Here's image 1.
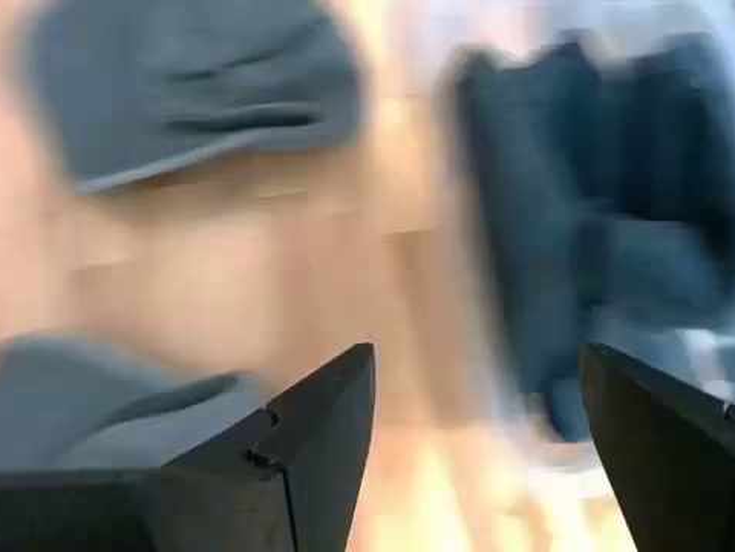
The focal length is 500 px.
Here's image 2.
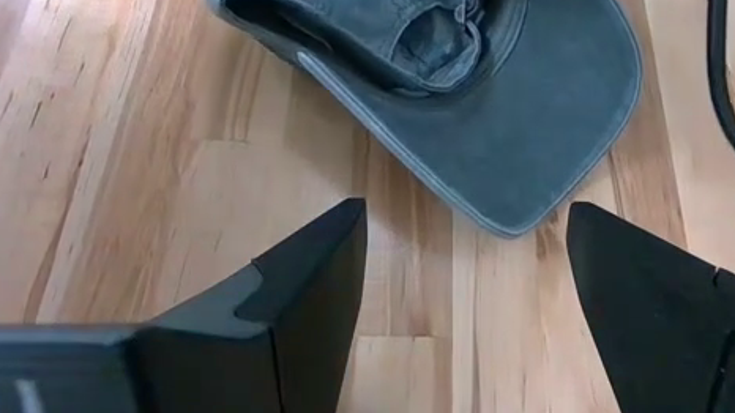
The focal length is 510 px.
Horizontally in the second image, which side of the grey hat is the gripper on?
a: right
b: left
b: left

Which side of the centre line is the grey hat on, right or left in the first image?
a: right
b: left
b: left

